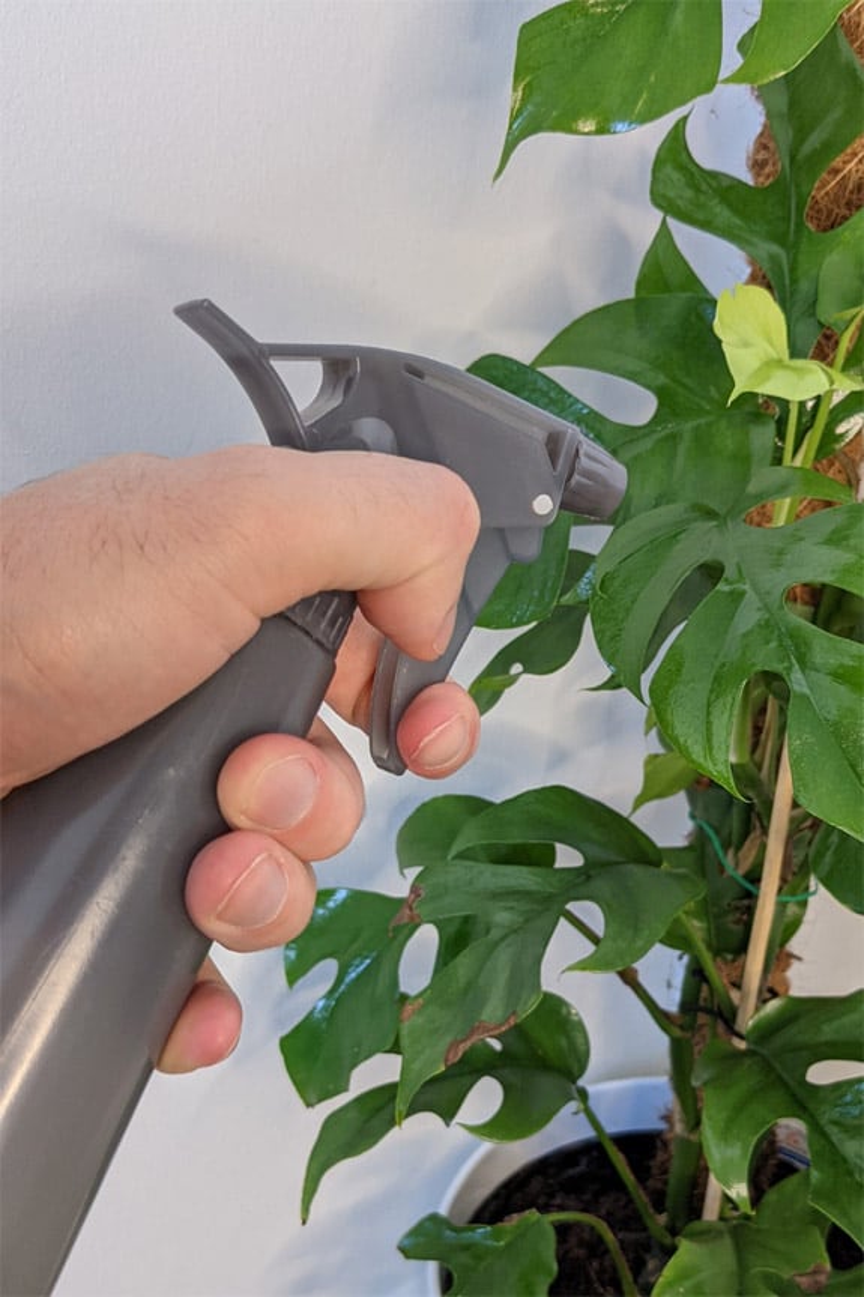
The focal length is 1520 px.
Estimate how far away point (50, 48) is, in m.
0.416
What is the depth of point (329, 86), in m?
0.460
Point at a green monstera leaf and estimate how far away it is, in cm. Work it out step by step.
Pixel: (528, 917)
Edges: (398, 1097), (630, 824)
Size in pixels = sqrt((630 - 398)**2 + (1097 - 824)**2) = 358 px
Physical size ~ 10.6 cm
Depth = focal length * physical size / size in pixels = 1520 * 10.6 / 358 = 45.0 cm
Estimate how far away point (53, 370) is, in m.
0.444
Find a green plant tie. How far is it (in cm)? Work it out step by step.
Pixel: (734, 870)
Edges: (690, 818), (809, 899)
Size in pixels = sqrt((809 - 690)**2 + (899 - 818)**2) = 144 px
Physical size ~ 5.0 cm
Depth = focal length * physical size / size in pixels = 1520 * 5.0 / 144 = 52.8 cm
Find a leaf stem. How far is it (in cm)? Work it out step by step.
Pixel: (625, 1176)
Edges: (576, 1087), (669, 1251)
Size in pixels = sqrt((669 - 576)**2 + (1251 - 1087)**2) = 189 px
Physical size ~ 6.7 cm
Depth = focal length * physical size / size in pixels = 1520 * 6.7 / 189 = 53.9 cm
